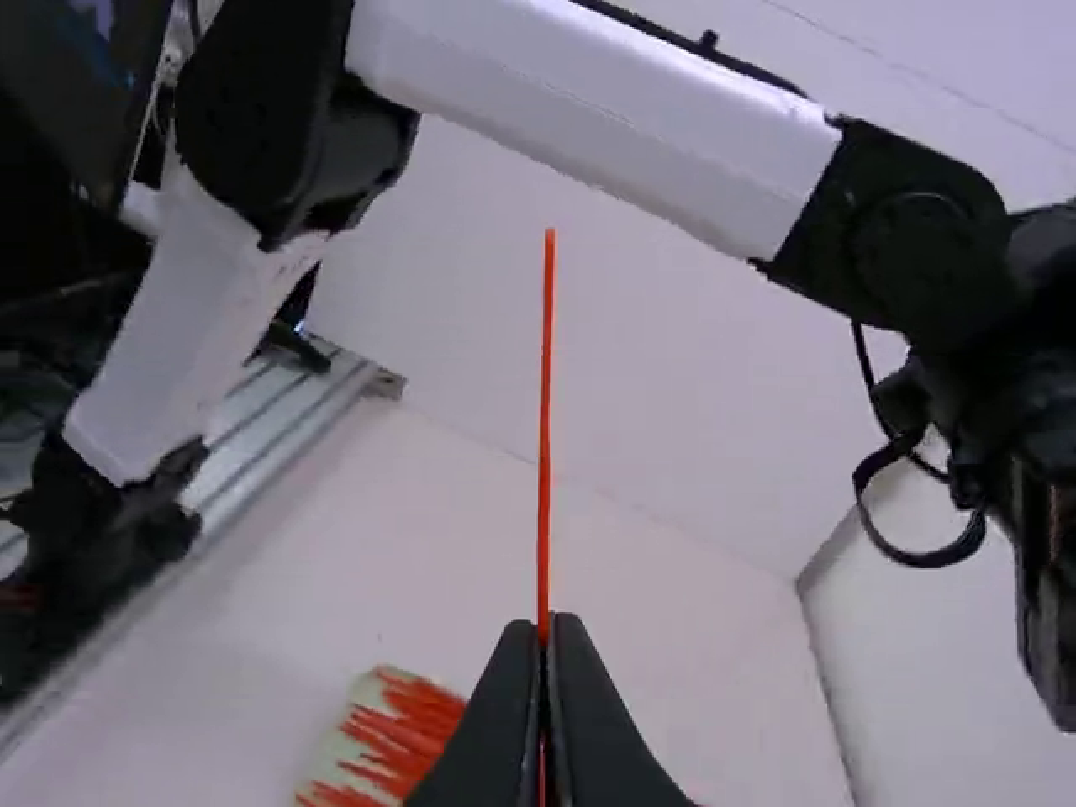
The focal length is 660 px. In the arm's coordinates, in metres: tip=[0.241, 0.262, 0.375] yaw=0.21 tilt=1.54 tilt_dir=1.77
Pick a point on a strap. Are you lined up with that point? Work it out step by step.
Strap: pixel (901, 444)
Where the gripper would land, going straight down: below the picture
Gap right in the picture ≈ 0.157 m
Gap up in the picture ≈ 0.163 m
Picture right, in the arm's axes = (cos(yaw), sin(yaw)) = (cos(0.21), sin(0.21)) = (0.978, 0.208)
Picture up, in the arm's axes = (-sin(yaw), cos(yaw)) = (-0.208, 0.978)
Move = gap right × picture right + gap up × picture up = 0.157 × (0.978, 0.208) + 0.163 × (-0.208, 0.978) = (0.120, 0.192) m
Goal = tip + move = (0.241, 0.262) + (0.120, 0.192) = (0.361, 0.454) m
Length of the move = √(0.120² + 0.192²) = 0.226 m
Lined up (within 0.02 m)? 0.226 ≥ 0.02, so no
